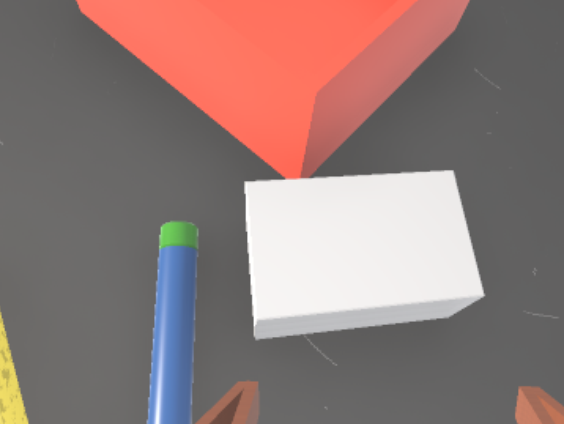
> How far does the marker located at (x=172, y=339) sit from the block located at (x=358, y=251)? I need it in m. Roughly is fine.
0.08
> Check the photo: how much farther is the spot at (x=520, y=229) than the block located at (x=358, y=251)? I need it in m. Roughly is fine.
0.05
> Is the gap between the camera and the marker located at (x=172, y=339) smaller than 0.37 meters? True or false?
true
> what is distance between the spot at (x=506, y=234) and the spot at (x=185, y=35)
I need it in m. Roughly is fine.
0.17
